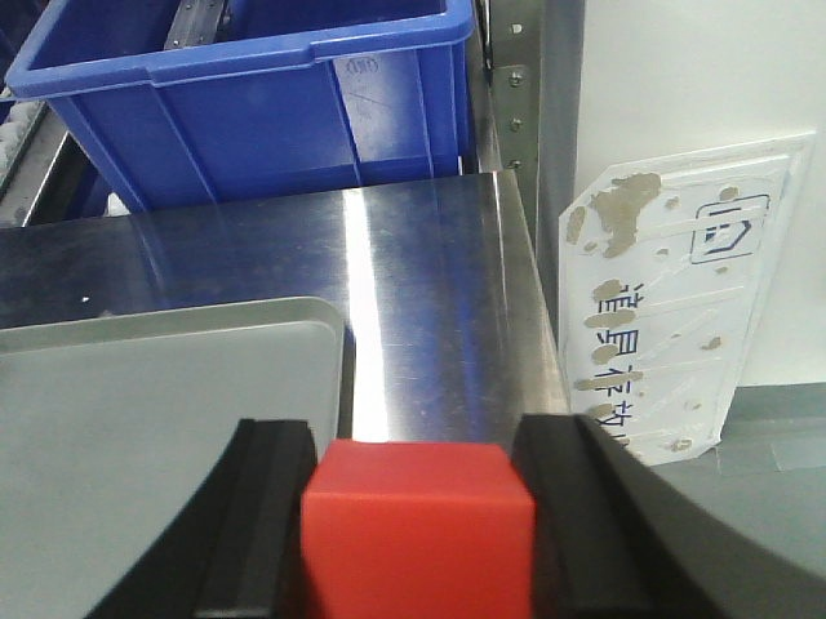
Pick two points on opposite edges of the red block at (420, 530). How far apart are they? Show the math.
Actual size ≈ 3.2 cm
Opposite edges: (302, 530), (533, 530)
Size in pixels = 533 - 302 = 231 px
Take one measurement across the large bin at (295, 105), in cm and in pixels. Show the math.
Actual size ≈ 32.2 cm
Opposite edges: (52, 105), (467, 105)
Size in pixels = 467 - 52 = 415 px
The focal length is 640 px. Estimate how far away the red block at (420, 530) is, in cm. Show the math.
Distance = focal length × actual size / size in pixels = 640 × 3.2 / 231 = 8.9 cm
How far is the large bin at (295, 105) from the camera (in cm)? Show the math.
Distance = focal length × actual size / size in pixels = 640 × 32.2 / 415 = 49.7 cm
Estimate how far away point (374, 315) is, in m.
0.45
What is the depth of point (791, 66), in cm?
71.8
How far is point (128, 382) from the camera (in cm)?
43.3
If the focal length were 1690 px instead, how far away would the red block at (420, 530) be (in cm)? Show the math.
Distance = focal length × actual size / size in pixels = 1690 × 3.2 / 231 = 23.4 cm
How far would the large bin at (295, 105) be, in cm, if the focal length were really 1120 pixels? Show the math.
Distance = focal length × actual size / size in pixels = 1120 × 32.2 / 415 = 86.9 cm
